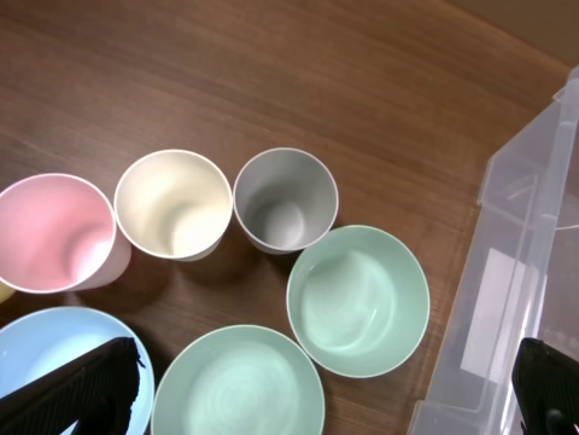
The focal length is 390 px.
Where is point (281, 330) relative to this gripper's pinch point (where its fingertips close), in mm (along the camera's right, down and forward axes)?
(-15, 63, 245)

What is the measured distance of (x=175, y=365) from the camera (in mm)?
283

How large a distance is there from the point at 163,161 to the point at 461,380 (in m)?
0.28

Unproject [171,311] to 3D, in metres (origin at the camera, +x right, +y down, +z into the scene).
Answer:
(-0.096, 0.078, 0.335)

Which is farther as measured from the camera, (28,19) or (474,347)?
(28,19)

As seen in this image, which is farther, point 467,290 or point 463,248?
point 463,248

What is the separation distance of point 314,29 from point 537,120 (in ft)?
0.81

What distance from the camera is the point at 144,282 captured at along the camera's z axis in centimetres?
33.9

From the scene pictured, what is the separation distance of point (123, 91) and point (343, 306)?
0.29 m

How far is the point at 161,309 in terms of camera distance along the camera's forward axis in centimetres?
33.5

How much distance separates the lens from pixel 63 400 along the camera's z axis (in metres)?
0.07

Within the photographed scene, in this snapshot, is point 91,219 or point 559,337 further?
point 559,337

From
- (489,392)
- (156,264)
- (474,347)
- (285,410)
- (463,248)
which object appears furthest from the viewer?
(463,248)

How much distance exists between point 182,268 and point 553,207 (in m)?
0.29

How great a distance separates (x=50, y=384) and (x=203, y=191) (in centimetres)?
26.2

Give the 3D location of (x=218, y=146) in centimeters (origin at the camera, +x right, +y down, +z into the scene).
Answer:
(-6.6, -6.7, 37.9)

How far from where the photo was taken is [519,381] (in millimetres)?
88

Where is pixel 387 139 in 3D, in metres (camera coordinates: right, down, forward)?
(0.103, -0.081, 0.401)

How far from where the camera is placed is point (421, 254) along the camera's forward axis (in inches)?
14.62

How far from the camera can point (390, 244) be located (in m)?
0.33

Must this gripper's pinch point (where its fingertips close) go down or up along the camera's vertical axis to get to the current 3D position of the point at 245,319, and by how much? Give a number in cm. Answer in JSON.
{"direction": "down", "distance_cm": 5.3}

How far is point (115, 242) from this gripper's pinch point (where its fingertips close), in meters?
0.21

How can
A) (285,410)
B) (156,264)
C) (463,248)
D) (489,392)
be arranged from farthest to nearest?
(463,248) > (156,264) > (285,410) > (489,392)

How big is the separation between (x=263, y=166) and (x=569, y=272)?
0.34 m

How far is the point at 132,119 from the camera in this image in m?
0.38

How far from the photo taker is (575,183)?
0.39 m

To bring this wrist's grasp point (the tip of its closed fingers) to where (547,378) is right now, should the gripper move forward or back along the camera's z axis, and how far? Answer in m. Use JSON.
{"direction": "back", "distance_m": 0.019}
